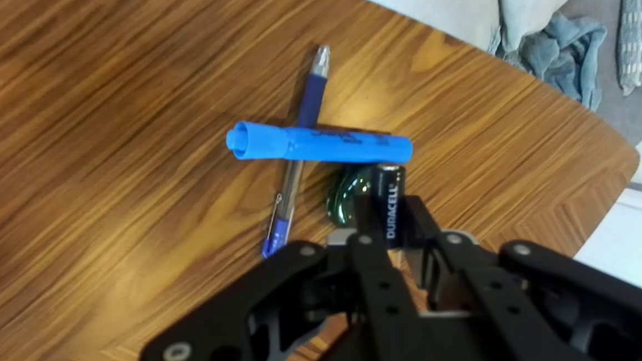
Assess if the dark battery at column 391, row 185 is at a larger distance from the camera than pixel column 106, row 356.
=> no
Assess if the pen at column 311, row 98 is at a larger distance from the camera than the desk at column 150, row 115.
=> yes
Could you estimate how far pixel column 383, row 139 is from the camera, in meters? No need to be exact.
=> Close to 0.25 meters.
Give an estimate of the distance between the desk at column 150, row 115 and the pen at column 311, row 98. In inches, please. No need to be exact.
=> Around 3 inches, point to point.
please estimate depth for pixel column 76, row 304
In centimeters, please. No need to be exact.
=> 21 centimeters, roughly.
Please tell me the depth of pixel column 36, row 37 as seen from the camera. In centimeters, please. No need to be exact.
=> Close to 17 centimeters.
